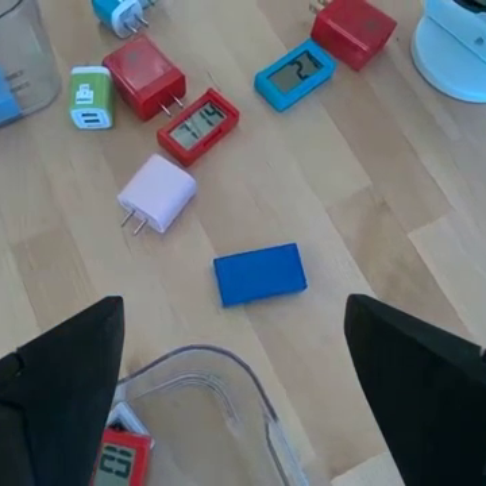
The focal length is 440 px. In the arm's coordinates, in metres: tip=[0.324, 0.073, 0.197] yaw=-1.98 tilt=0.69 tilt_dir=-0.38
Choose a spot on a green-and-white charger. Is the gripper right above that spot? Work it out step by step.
Green-and-white charger: pixel (91, 99)
Going straight down, the gripper lands at: (222, 362)
Gap right in the picture ≈ -0.100 m
Gap up in the picture ≈ 0.196 m
Picture right, in the arm's axes = (cos(yaw), sin(yaw)) = (cos(-1.98), sin(-1.98)) = (-0.398, -0.917)
Picture up, in the arm's axes = (-sin(yaw), cos(yaw)) = (0.917, -0.398)
Move = gap right · picture right + gap up · picture up = -0.100 · (-0.398, -0.917) + 0.196 · (0.917, -0.398) = (0.220, 0.014) m
New position = tip + move = (0.324, 0.073) + (0.220, 0.014) = (0.544, 0.087) m
Length of the move = √(0.220² + 0.014²) = 0.220 m
Lined up (within 0.02 m)? 0.220 ≥ 0.02, so no
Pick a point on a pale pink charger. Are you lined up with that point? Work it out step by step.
Pale pink charger: pixel (158, 193)
Going straight down, the gripper lands at: (222, 362)
Gap right in the picture ≈ -0.046 m
Gap up in the picture ≈ 0.119 m
Picture right, in the arm's axes = (cos(yaw), sin(yaw)) = (cos(-1.98), sin(-1.98)) = (-0.398, -0.917)
Picture up, in the arm's axes = (-sin(yaw), cos(yaw)) = (0.917, -0.398)
Move = gap right · picture right + gap up · picture up = -0.046 · (-0.398, -0.917) + 0.119 · (0.917, -0.398) = (0.127, -0.005) m
New position = tip + move = (0.324, 0.073) + (0.127, -0.005) = (0.451, 0.068) m
Length of the move = √(0.127² + (-0.005)²) = 0.127 m
Lined up (within 0.02 m)? 0.127 ≥ 0.02, so no
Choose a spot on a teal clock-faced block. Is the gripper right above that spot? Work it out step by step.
Teal clock-faced block: pixel (293, 77)
Going straight down, the gripper lands at: (222, 362)
Gap right in the picture ≈ 0.065 m
Gap up in the picture ≈ 0.233 m
Picture right, in the arm's axes = (cos(yaw), sin(yaw)) = (cos(-1.98), sin(-1.98)) = (-0.398, -0.917)
Picture up, in the arm's axes = (-sin(yaw), cos(yaw)) = (0.917, -0.398)
Move = gap right · picture right + gap up · picture up = 0.065 · (-0.398, -0.917) + 0.233 · (0.917, -0.398) = (0.188, -0.152) m
New position = tip + move = (0.324, 0.073) + (0.188, -0.152) = (0.512, -0.079) m
Length of the move = √(0.188² + (-0.152)²) = 0.242 m
Lined up (within 0.02 m)? 0.242 ≥ 0.02, so no
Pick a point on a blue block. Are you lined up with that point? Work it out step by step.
Blue block: pixel (259, 274)
Going straight down, the gripper lands at: (222, 362)
Gap right in the picture ≈ 0.027 m
Gap up in the picture ≈ 0.060 m
Picture right, in the arm's axes = (cos(yaw), sin(yaw)) = (cos(-1.98), sin(-1.98)) = (-0.398, -0.917)
Picture up, in the arm's axes = (-sin(yaw), cos(yaw)) = (0.917, -0.398)
Move = gap right · picture right + gap up · picture up = 0.027 · (-0.398, -0.917) + 0.060 · (0.917, -0.398) = (0.044, -0.049) m
New position = tip + move = (0.324, 0.073) + (0.044, -0.049) = (0.368, 0.024) m
Length of the move = √(0.044² + (-0.049)²) = 0.066 m
Lined up (within 0.02 m)? 0.066 ≥ 0.02, so no
